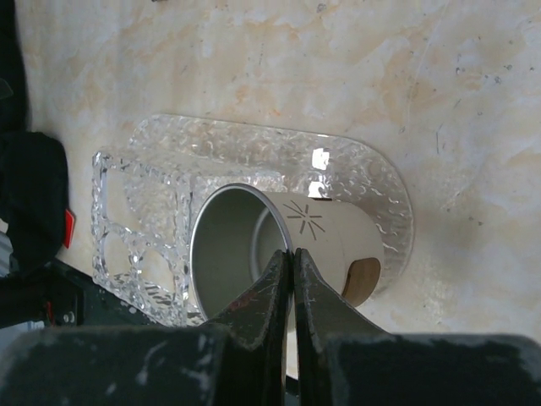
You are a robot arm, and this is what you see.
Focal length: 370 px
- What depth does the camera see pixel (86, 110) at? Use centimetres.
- 43.1 centimetres
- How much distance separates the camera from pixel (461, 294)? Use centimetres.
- 19.7 centimetres
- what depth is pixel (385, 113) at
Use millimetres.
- 218 millimetres
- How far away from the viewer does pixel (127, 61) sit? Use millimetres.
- 377 millimetres
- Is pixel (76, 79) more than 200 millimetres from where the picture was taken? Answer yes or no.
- yes
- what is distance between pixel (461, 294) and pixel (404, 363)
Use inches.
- 7.7 inches
